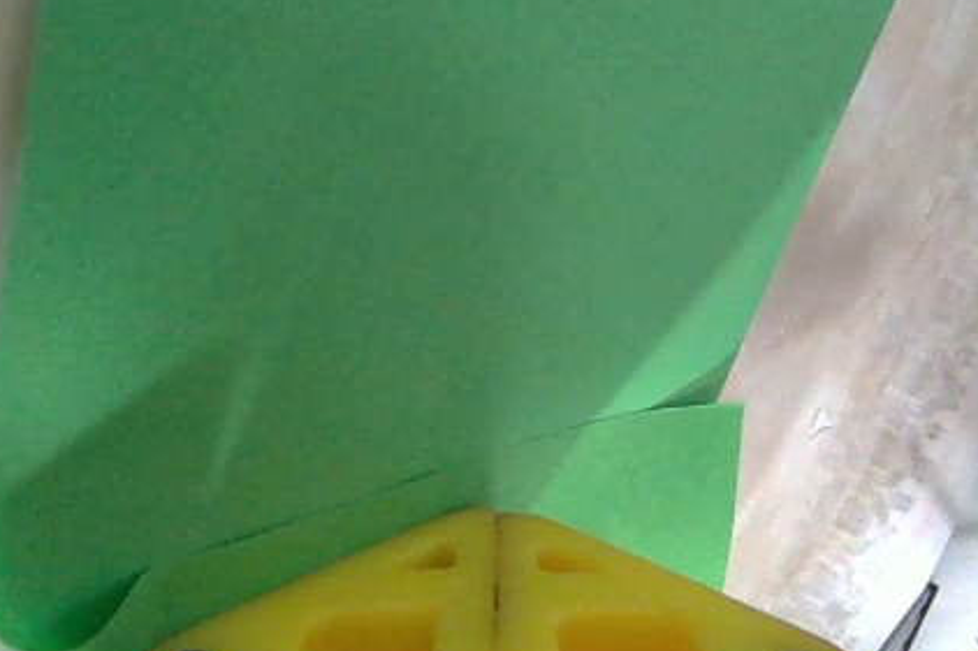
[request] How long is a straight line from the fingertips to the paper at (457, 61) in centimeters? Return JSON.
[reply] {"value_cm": 5.4}
